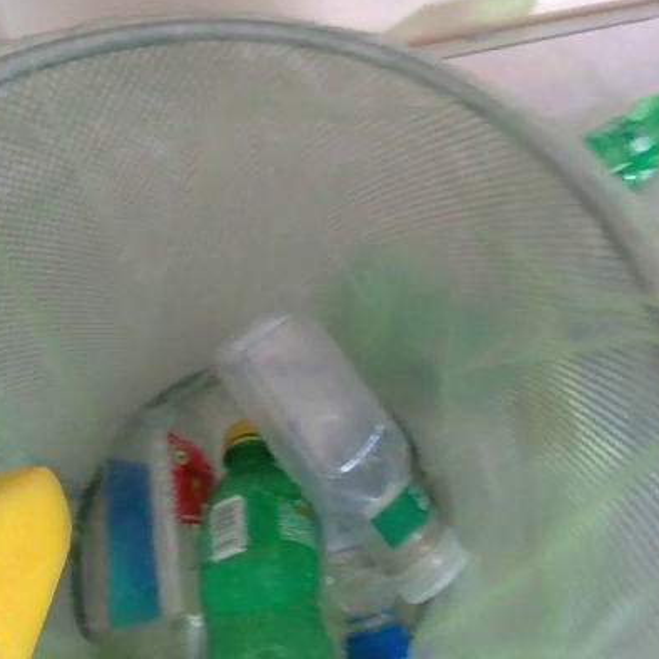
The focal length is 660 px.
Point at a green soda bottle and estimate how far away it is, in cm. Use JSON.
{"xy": [256, 567], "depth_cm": 32.2}
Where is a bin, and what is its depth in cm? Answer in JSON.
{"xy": [265, 32], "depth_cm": 22.3}
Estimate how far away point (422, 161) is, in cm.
24.6
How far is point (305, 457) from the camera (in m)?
0.335
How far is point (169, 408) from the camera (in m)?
0.405
